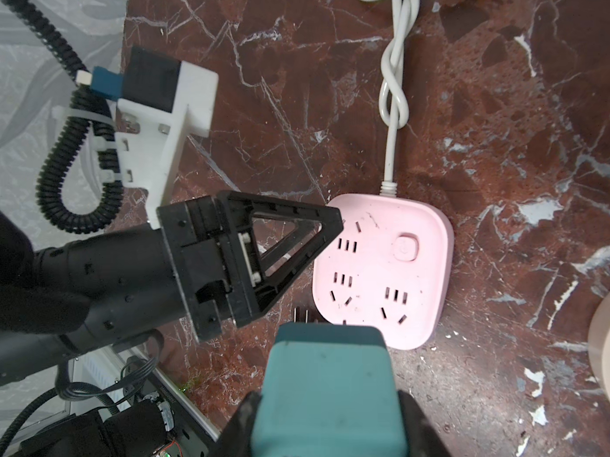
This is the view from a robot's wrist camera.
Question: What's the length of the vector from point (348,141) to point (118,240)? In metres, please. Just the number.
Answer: 0.177

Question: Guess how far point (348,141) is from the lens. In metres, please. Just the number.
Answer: 0.251

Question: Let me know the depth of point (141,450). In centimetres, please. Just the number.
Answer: 36.8

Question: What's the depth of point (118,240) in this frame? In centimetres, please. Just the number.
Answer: 16.6

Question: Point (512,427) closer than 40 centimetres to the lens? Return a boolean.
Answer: True

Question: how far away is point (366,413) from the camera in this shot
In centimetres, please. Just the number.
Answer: 7.7

